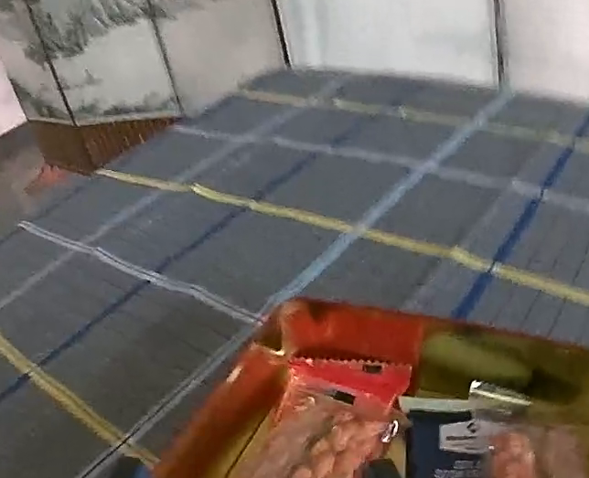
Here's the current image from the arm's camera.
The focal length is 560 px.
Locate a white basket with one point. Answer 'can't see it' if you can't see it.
can't see it

Where in the image can you see a peanut packet? Answer 'can't see it' if you can't see it.
(310, 476)

